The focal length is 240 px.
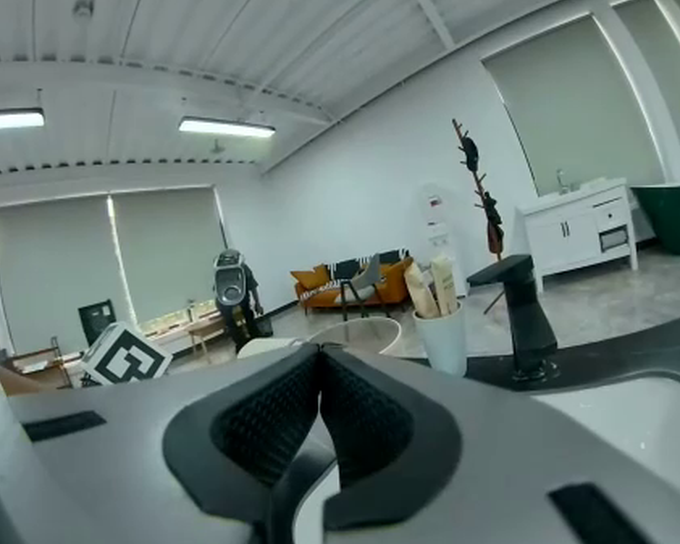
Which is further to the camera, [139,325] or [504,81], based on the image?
[139,325]

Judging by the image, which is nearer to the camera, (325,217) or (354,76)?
(354,76)

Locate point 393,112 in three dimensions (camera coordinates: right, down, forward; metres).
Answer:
(0.748, -2.086, 2.750)

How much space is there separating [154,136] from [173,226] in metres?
1.44

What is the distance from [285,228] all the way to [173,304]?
7.592 ft

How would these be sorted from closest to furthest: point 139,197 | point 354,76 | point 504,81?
point 504,81
point 354,76
point 139,197

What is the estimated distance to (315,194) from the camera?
3847 millimetres

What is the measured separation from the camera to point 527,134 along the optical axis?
2031 millimetres

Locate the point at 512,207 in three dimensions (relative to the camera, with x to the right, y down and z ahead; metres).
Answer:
(1.929, -0.632, 2.342)

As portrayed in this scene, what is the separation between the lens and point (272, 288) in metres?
4.46

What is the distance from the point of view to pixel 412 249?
3169mm

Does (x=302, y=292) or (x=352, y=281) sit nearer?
(x=352, y=281)

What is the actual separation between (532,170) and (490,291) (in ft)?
4.60

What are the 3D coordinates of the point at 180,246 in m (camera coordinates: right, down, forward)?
(-2.473, -0.315, 3.337)

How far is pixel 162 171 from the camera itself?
9.707 ft

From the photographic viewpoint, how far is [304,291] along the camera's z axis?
3.75 meters

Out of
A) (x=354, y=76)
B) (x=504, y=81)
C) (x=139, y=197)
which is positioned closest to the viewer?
(x=504, y=81)

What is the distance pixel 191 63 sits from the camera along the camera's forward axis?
1.42 meters

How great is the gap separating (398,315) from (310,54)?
9.690 feet

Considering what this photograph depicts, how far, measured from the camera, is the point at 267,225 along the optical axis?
174.49 inches

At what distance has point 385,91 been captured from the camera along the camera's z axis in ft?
8.85

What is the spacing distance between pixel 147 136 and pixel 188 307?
8.273 ft

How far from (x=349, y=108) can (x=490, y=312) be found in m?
3.02
